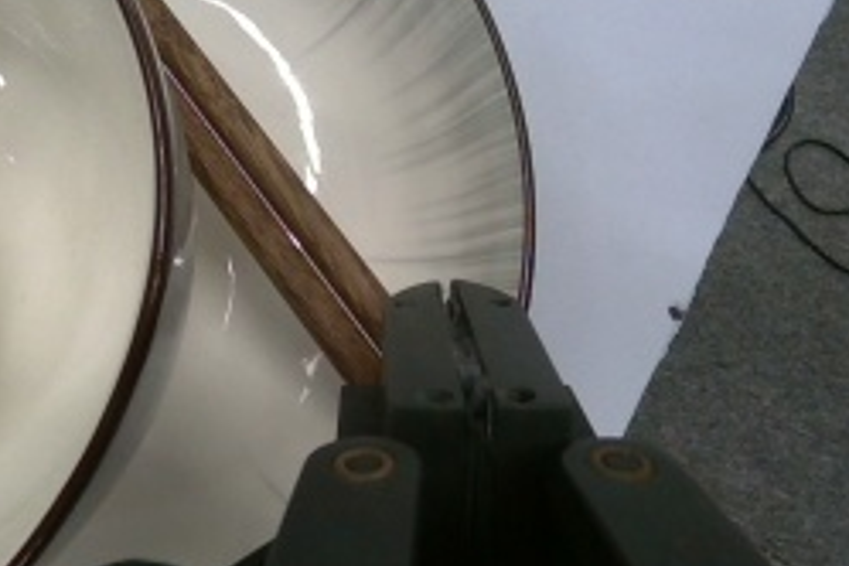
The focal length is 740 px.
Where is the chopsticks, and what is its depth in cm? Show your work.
Location: (260, 202)
Opposite edges: (208, 192), (273, 143)
Apparent span = sqrt((273 - 208)**2 + (192 - 143)**2) = 81 px
Actual span ~ 1.3 cm
Distance = focal length * actual span / apparent span = 740 * 1.3 / 81 = 11.9 cm
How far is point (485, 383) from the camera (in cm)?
8.4
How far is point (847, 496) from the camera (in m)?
0.85
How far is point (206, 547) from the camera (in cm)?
13.3
